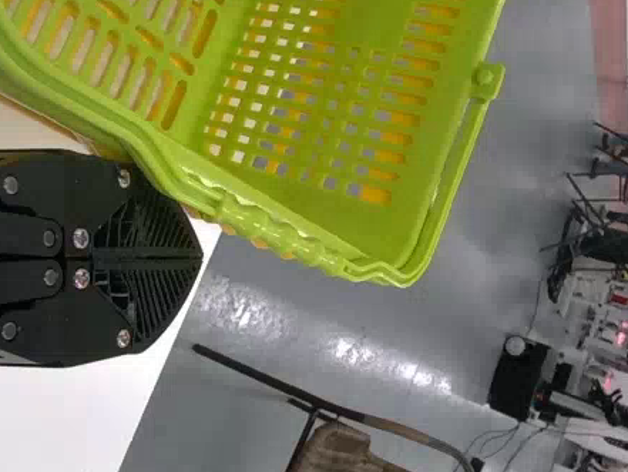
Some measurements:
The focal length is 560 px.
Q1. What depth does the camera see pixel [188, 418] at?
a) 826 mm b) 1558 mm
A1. b

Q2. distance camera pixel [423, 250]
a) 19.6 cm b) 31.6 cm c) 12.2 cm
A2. b

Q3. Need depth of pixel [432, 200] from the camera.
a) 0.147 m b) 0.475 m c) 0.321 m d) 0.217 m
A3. c

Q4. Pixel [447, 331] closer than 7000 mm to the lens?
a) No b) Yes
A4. b

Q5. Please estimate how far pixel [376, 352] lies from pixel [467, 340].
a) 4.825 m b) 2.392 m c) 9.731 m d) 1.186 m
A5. d

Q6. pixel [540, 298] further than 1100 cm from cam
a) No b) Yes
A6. a

